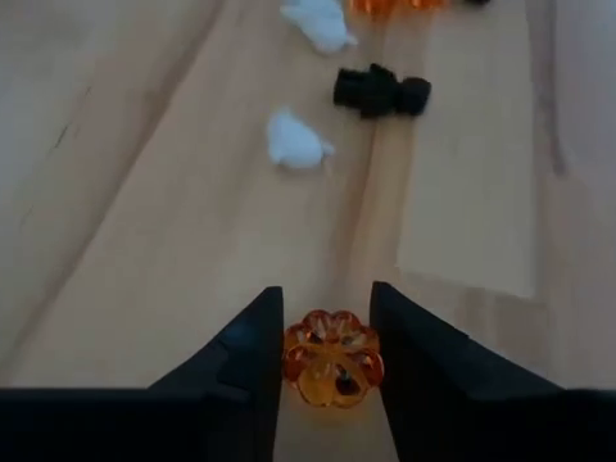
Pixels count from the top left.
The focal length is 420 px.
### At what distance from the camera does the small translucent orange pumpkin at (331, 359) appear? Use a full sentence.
The small translucent orange pumpkin at (331, 359) appears at a camera distance of 8.8 centimeters.

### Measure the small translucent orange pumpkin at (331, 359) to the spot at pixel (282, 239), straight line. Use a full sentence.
In the real scene, the small translucent orange pumpkin at (331, 359) and the spot at pixel (282, 239) are separated by 5.2 centimeters, point to point.

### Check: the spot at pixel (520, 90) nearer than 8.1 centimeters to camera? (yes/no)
no

